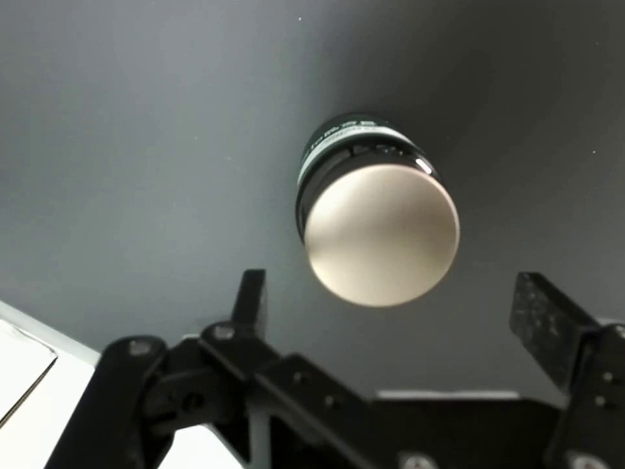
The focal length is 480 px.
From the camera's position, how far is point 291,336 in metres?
0.322

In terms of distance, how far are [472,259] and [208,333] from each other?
8.89 inches

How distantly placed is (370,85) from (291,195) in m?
0.077

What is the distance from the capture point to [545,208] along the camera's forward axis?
29.0cm

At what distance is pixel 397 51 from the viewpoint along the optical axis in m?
0.258

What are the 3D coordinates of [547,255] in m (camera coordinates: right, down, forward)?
(0.146, 0.013, 0.301)

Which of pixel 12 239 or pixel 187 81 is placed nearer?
pixel 187 81

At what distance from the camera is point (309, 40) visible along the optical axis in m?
0.256

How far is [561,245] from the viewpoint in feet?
0.979

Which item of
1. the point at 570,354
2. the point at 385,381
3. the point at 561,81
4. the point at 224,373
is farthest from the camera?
the point at 385,381

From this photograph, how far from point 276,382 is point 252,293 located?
50 mm

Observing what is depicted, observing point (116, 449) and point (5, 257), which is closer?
point (116, 449)

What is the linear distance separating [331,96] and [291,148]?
0.037m

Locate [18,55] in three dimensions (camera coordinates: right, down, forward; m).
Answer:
(-0.161, -0.098, 0.259)

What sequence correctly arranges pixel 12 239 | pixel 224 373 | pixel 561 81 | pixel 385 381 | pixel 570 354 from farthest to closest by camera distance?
pixel 385 381 > pixel 12 239 > pixel 561 81 > pixel 570 354 > pixel 224 373

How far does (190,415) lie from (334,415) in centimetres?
4.7

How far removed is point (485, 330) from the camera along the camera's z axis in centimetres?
32.0

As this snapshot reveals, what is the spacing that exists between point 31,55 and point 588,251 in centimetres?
34.5

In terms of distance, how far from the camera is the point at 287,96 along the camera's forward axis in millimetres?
267

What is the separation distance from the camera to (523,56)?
0.849 feet

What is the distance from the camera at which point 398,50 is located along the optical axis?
0.258 metres

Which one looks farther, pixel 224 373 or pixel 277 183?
pixel 277 183

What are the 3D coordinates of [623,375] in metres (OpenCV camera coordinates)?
(0.061, 0.028, 0.095)
